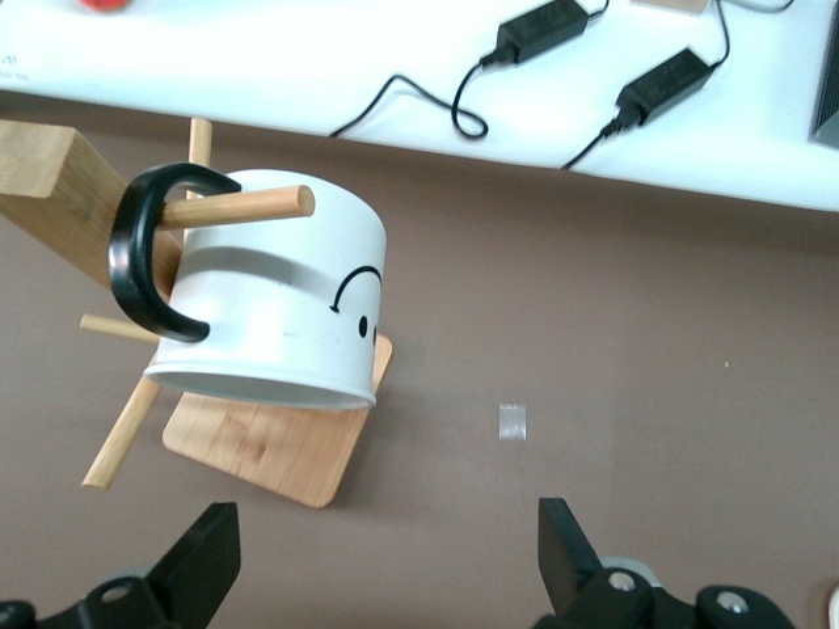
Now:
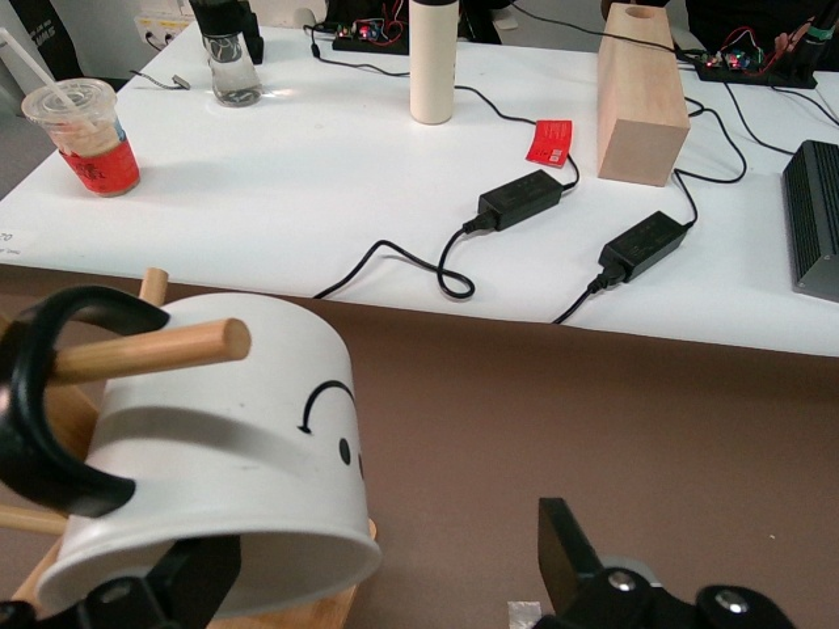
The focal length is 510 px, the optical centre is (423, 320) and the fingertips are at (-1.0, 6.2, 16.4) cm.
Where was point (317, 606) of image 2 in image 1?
[343, 410]
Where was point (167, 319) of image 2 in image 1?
[240, 186]
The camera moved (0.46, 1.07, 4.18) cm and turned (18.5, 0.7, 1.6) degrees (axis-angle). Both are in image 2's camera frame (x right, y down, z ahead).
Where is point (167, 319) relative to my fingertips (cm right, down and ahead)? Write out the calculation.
Same point in image 1: (240, 186)
Lens distortion: small
Corrected for the turn = (240, 186) rotated by (-18.5, -0.7, -1.6) degrees = (237, 359)
Disparity in x = 237 - 167 = 70 px
Pixels from centre = 237 - 423 = -186 px
Depth = (focal length * move right - pixels from centre * move ahead) / disparity = (510 * 0.46 - (-186) * 4.18) / 70 = (234.6 - (-777.48)) / 70 = 1012.08 / 70 = 14.5 cm
Right of the camera = (x - centre x) * depth / focal length = (167 - 423) * 14.5 / 510 = -7.3 cm
Down from the camera = (y - centre y) * depth / focal length = (319 - 320) * 14.5 / 510 = 0.0 cm
Offset = (right, down, depth) - fingertips = (-7.3, 0.0, 14.5) - (-1.0, 6.2, 16.4) = (-6.3, -6.2, -1.9) cm
Is that point where the fingertips would close? no
